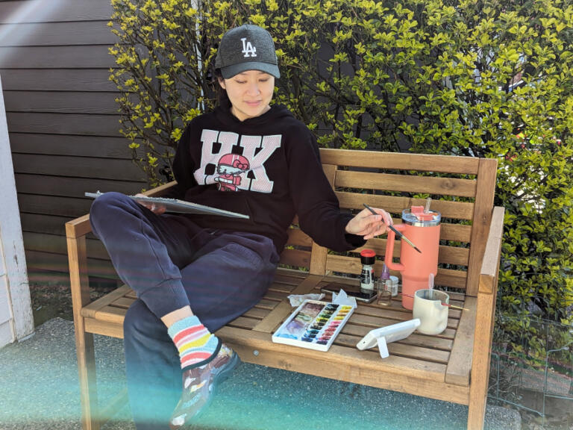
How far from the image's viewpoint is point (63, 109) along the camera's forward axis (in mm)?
3686

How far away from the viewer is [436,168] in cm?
209

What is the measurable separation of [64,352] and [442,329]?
2.01m

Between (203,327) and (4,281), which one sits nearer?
(203,327)

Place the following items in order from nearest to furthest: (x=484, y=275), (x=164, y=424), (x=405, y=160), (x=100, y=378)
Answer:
(x=484, y=275)
(x=164, y=424)
(x=405, y=160)
(x=100, y=378)

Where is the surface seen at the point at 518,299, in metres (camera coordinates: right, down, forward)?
(1.05, 0.38, 2.43)

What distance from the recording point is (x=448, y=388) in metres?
1.54

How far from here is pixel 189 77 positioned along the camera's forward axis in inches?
115

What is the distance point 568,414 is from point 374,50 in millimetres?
1865

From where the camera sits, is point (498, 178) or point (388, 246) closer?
point (388, 246)

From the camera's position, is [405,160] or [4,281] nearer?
[405,160]

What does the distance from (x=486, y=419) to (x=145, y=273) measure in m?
1.59

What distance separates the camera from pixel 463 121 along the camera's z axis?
7.90 feet

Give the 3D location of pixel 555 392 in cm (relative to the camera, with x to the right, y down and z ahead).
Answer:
(122, 80, 244)

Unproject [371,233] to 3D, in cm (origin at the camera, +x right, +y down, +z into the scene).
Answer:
(30, 6, 190)

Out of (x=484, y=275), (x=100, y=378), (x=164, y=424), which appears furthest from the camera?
(x=100, y=378)

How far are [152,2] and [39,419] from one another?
204 centimetres

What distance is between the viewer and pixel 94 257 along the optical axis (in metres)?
3.76

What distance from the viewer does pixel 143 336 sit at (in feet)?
5.51

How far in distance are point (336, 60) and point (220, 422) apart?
168 centimetres

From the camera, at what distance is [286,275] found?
2.34m

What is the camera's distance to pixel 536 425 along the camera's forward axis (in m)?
2.33

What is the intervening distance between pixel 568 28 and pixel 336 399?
186cm
